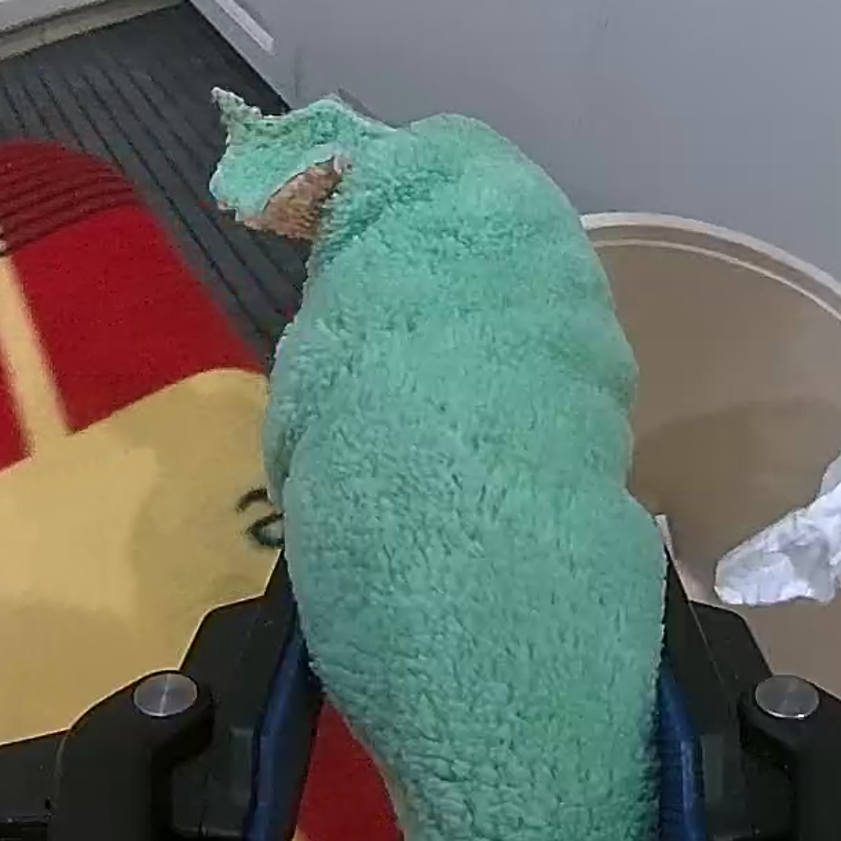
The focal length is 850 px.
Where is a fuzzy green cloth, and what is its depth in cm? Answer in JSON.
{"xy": [481, 570], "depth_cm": 7.7}
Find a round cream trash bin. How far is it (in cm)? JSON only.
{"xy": [763, 359], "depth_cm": 43.7}
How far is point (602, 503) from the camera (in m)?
0.085
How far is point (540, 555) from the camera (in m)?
0.078
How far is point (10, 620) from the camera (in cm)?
17.2
